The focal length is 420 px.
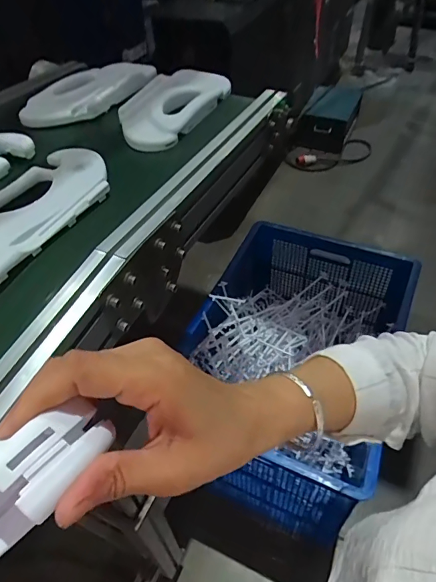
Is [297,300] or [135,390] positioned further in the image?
[297,300]

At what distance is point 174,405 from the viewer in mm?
191

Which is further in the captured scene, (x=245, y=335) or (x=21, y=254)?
(x=245, y=335)

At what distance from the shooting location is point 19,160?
0.603 m

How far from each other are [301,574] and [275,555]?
3.44 inches

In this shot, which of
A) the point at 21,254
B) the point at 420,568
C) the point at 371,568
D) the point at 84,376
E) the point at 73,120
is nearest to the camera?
the point at 84,376

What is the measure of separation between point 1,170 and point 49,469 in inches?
21.03

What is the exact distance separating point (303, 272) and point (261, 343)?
0.612 metres

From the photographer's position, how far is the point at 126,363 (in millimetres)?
189

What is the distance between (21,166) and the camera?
1.973ft

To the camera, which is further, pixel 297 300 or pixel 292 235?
pixel 292 235

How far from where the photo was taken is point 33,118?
71.9 centimetres

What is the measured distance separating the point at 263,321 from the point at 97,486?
1137 mm

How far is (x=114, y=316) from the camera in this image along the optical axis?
17.79 inches

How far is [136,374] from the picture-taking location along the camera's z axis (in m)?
0.188

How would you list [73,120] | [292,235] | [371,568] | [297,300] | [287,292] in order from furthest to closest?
[287,292] > [292,235] > [297,300] > [73,120] > [371,568]

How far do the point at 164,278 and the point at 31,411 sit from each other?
1.164 feet

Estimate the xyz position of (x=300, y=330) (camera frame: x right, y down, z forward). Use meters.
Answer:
(0.263, 0.127, 1.351)

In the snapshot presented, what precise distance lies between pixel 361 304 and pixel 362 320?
61 mm

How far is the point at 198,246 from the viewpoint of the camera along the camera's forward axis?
2.538 metres

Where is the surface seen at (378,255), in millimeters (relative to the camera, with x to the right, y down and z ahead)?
(566, -124, 1490)

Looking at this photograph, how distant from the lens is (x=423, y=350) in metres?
0.352

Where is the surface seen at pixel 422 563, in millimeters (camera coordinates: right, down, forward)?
(109, 145, 225)
